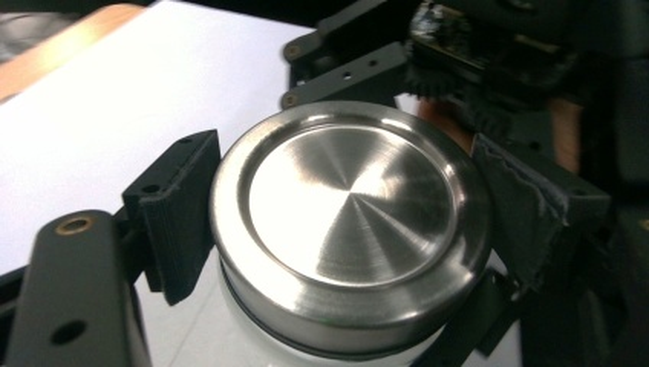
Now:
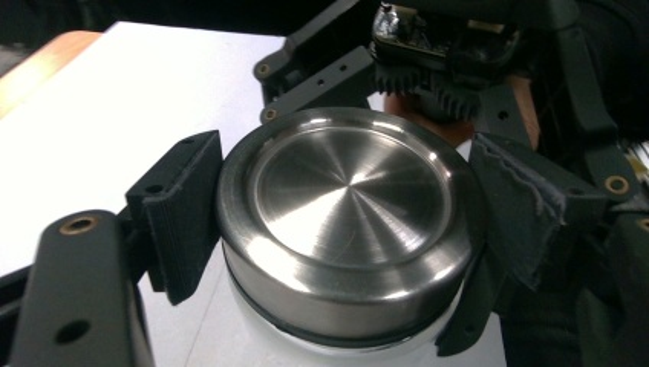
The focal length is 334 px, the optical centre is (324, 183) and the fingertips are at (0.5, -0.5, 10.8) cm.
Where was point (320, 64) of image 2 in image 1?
[351, 55]
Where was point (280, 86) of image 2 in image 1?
[308, 71]
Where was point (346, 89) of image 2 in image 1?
[372, 87]
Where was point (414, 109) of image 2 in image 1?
[450, 116]
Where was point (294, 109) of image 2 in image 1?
[314, 99]
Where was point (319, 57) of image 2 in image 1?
[352, 46]
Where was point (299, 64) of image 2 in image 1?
[330, 52]
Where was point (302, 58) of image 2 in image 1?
[334, 45]
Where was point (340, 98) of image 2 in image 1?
[364, 96]
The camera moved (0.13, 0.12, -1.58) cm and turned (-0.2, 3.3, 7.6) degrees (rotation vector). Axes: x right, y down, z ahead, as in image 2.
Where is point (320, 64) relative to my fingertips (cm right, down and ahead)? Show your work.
Match in image 1: (351, 55)
Lens distortion: small
Without the rotation = (351, 55) rotated by (0.2, -3.3, -7.6) degrees = (315, 53)
Parallax in y = 53 - 64 = -11 px
Pixels from centre = 53 - 183 = -130 px
Depth = (focal length * move down - pixels from centre * move ahead) / parallax = (334 * 0.12 - (-130) * (-1.58)) / (-11) = (40.08 - 205.4) / (-11) = -165.32 / (-11) = 15.0 cm
Right of the camera = (x - centre x) * depth / focal length = (320 - 324) * 15.0 / 334 = -0.2 cm
Down from the camera = (y - centre y) * depth / focal length = (64 - 183) * 15.0 / 334 = -5.3 cm
Offset = (right, down, depth) - fingertips = (-0.2, -5.3, 15.0) - (0.5, -0.5, 10.8) = (-0.7, -4.8, 4.2) cm
Is that point where the fingertips would close? no
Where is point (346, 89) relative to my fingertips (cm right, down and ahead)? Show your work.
Match in image 1: (372, 87)
Lens distortion: small
Without the rotation = (372, 87) rotated by (0.2, -3.3, -7.6) degrees = (340, 82)
Parallax in y = 82 - 89 = -7 px, too small to triangulate
Estimated depth ~ 13.0 cm
Right of the camera = (x - centre x) * depth / focal length = (346 - 324) * 13.0 / 334 = 0.9 cm
Down from the camera = (y - centre y) * depth / focal length = (89 - 183) * 13.0 / 334 = -3.7 cm
Offset = (right, down, depth) - fingertips = (0.9, -3.7, 13.0) - (0.5, -0.5, 10.8) = (0.4, -3.2, 2.2) cm
Is that point where the fingertips would close? no
